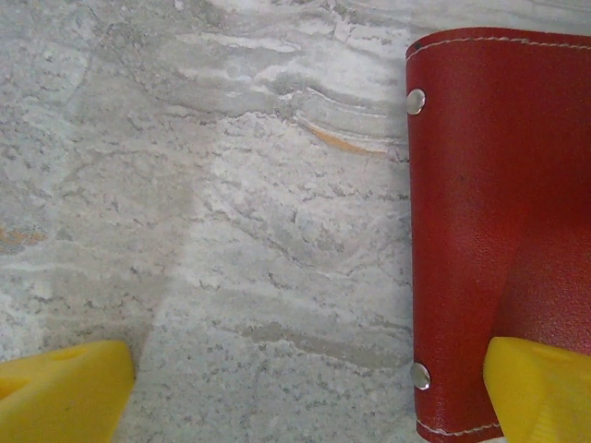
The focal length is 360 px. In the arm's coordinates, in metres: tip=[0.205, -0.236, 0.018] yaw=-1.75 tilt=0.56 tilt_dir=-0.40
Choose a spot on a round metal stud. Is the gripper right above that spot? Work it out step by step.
Round metal stud: pixel (416, 99)
Going straight down, the gripper lands at: (302, 352)
Offset right in the picture ~ 0.028 m
Offset up in the picture ~ 0.067 m
Picture right, in the arm's axes = (cos(yaw), sin(yaw)) = (cos(-1.75), sin(-1.75)) = (-0.178, -0.984)
Picture up, in the arm's axes = (-sin(yaw), cos(yaw)) = (0.984, -0.178)
Move = offset right * picture right + offset up * picture up = 0.028 * (-0.178, -0.984) + 0.067 * (0.984, -0.178) = (0.061, -0.039) m
New position = tip + move = (0.205, -0.236) + (0.061, -0.039) = (0.266, -0.275) m
Distance to move = sqrt(0.061**2 + (-0.039)**2) = 0.072 m
Lined up (within 0.02 m)? 0.072 >= 0.02, so no
